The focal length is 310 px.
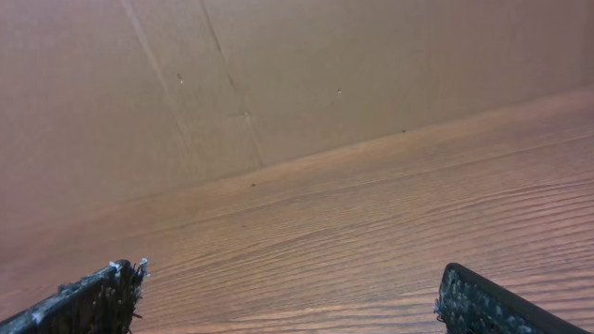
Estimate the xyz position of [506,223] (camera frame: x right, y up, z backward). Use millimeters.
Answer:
(224, -61, -326)

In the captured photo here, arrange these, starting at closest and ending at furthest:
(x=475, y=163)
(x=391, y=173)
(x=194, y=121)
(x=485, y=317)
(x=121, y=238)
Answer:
(x=485, y=317) < (x=475, y=163) < (x=391, y=173) < (x=121, y=238) < (x=194, y=121)

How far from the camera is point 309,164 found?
1.989 ft

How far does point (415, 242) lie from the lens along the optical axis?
1.125 feet

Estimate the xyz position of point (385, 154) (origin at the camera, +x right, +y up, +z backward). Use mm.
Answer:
(158, 23, -548)

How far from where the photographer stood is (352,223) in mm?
405

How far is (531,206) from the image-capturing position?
1.097ft

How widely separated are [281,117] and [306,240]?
295 mm

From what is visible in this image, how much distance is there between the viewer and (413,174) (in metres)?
0.47

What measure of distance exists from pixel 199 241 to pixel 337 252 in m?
0.23

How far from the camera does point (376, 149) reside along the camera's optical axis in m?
0.57

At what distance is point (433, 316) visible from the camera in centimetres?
26.2

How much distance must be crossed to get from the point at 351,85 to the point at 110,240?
0.55m

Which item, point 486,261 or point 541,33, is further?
point 541,33

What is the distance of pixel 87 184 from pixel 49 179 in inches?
3.91

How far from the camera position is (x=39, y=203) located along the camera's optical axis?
0.77 meters

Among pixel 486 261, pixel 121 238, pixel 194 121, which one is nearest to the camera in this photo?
pixel 486 261

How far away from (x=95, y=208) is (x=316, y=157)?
0.58 meters

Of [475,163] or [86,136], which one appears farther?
[86,136]

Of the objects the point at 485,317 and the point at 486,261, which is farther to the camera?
the point at 486,261

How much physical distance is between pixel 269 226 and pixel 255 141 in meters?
0.24

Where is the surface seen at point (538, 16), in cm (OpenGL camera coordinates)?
(40.2, 25.1, -50.5)

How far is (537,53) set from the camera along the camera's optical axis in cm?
52.9
